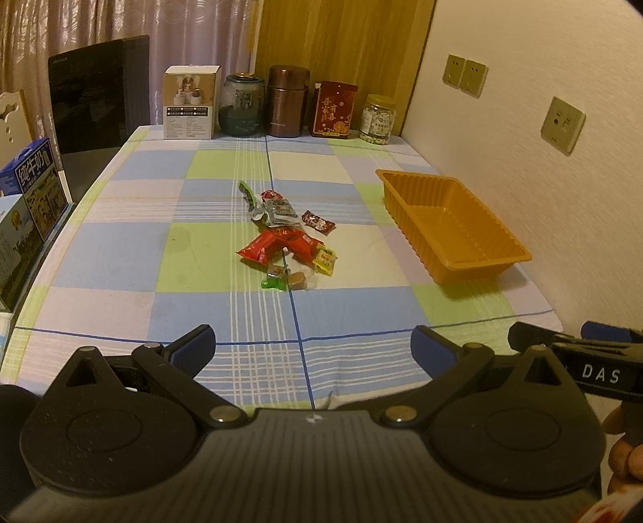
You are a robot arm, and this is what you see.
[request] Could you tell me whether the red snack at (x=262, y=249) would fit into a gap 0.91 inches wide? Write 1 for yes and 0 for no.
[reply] 0
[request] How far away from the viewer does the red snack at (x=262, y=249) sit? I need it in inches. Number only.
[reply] 15.6
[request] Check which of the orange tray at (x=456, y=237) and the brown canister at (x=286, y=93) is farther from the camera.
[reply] brown canister
